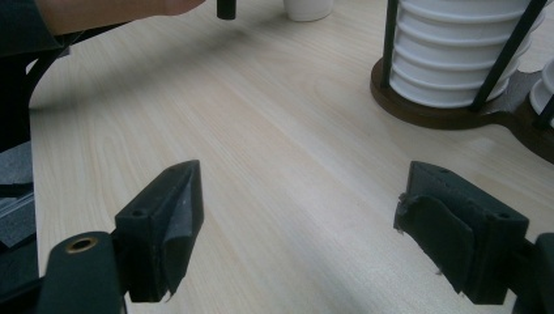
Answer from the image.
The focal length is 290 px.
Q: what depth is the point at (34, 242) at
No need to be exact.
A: Depth: 31 centimetres.
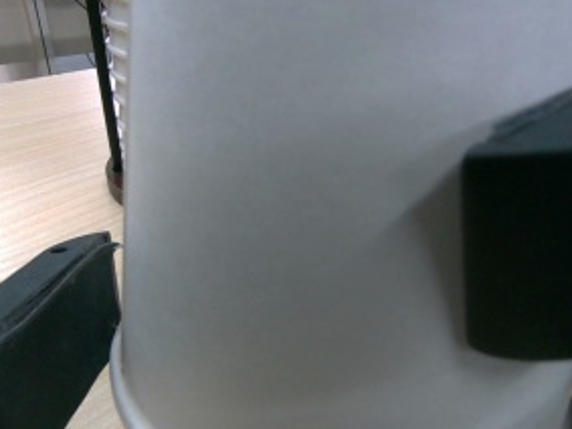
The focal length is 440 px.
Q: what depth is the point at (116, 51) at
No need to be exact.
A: Depth: 23 centimetres.
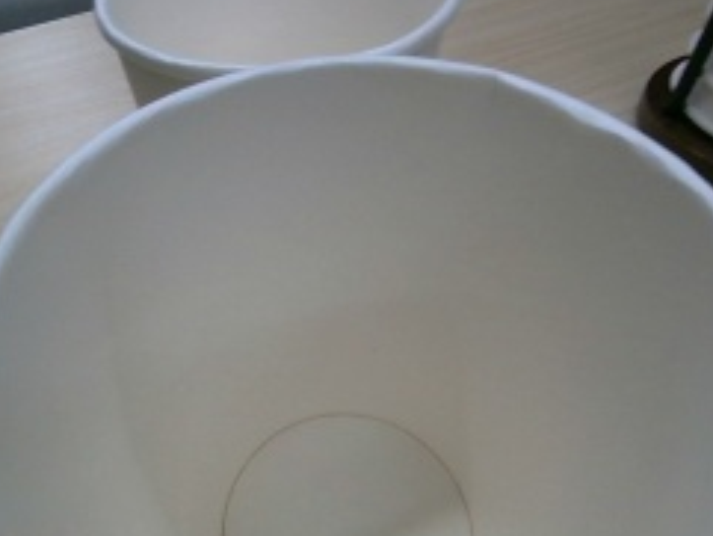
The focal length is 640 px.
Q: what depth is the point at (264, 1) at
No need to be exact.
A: Depth: 20 centimetres.
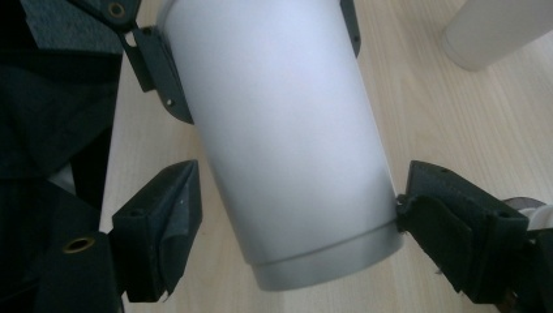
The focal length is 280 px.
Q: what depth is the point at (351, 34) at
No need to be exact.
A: Depth: 14 centimetres.
